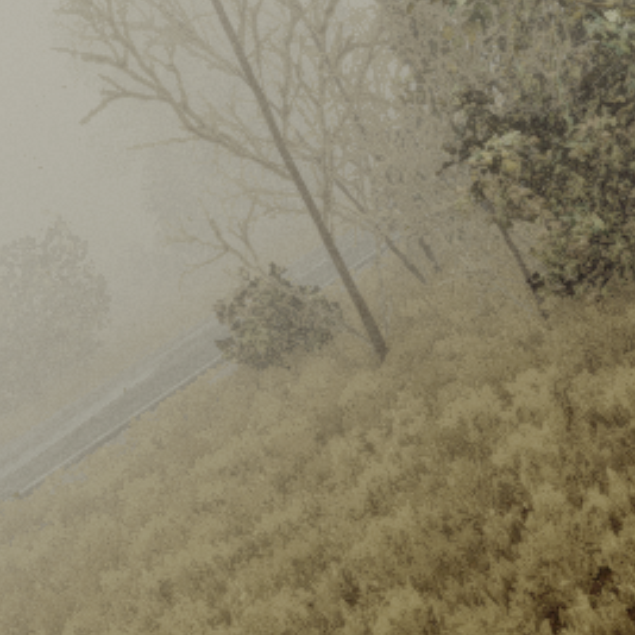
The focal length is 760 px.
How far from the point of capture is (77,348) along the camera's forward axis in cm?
2786

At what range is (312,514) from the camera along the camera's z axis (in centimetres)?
881

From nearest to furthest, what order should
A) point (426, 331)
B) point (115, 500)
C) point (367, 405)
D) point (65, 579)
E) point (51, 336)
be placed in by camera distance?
point (367, 405)
point (65, 579)
point (426, 331)
point (115, 500)
point (51, 336)

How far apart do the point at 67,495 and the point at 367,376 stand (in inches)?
249

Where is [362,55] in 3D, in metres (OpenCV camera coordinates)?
(0.85, -4.86, 13.40)

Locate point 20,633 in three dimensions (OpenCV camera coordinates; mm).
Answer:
(-3519, 3676, 10811)

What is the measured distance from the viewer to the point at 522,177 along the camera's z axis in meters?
8.29

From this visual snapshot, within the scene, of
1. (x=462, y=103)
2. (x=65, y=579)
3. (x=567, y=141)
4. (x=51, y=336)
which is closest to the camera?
(x=462, y=103)

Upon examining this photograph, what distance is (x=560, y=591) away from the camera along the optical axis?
5953mm

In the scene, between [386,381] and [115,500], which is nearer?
[386,381]

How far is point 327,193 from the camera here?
1141 cm

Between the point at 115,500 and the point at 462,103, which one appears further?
the point at 115,500

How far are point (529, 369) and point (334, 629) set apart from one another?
3.05m

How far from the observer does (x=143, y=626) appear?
810 centimetres

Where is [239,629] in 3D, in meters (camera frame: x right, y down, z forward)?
(-0.60, 2.55, 7.30)

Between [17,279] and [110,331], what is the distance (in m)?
8.52

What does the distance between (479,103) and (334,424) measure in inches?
202

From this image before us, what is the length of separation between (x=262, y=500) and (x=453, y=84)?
18.8 ft

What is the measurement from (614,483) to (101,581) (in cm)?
636

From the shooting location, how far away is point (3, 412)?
29.6m

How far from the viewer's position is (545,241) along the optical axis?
851cm

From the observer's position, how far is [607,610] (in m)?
5.17

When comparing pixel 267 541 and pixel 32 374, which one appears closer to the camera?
pixel 267 541
